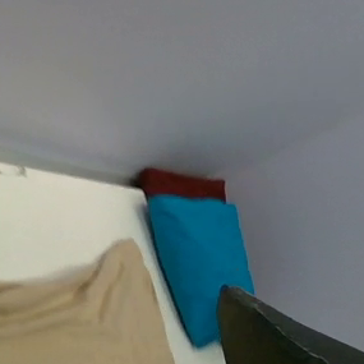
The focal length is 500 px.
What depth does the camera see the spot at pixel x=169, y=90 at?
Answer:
56.5 cm
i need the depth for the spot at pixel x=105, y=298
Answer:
56.8 cm
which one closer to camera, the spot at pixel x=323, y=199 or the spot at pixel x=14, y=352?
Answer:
The spot at pixel x=14, y=352
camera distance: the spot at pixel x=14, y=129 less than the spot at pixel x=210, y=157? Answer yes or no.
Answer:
Yes
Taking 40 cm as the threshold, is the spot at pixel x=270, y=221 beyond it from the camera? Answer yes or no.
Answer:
Yes
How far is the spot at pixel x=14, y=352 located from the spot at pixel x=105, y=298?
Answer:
15.8 cm
